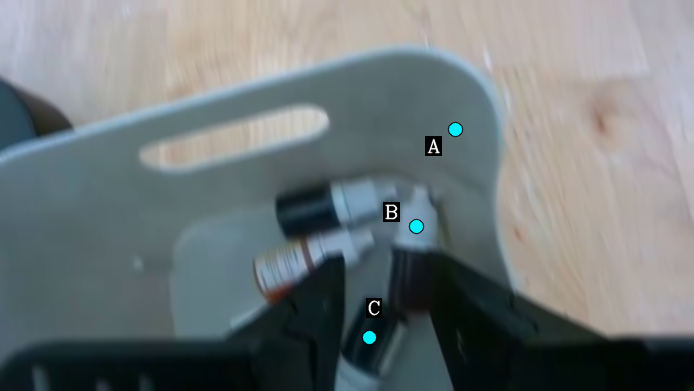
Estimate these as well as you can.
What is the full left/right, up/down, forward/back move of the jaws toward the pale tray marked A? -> 2.1 cm to the right, 4.0 cm up and 0.6 cm forward
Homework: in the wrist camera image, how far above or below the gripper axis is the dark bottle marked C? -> 3.3 cm down
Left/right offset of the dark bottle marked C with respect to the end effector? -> 0.3 cm to the left
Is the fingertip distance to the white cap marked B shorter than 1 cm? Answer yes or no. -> No
